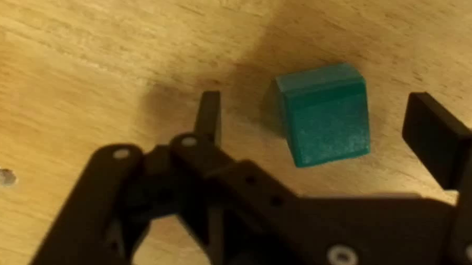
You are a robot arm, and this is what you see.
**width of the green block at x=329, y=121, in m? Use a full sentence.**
Side to side, the width of the green block at x=329, y=121 is about 0.035 meters.

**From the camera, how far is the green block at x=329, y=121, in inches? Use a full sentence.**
The distance between the lens and the green block at x=329, y=121 is 6.1 inches.

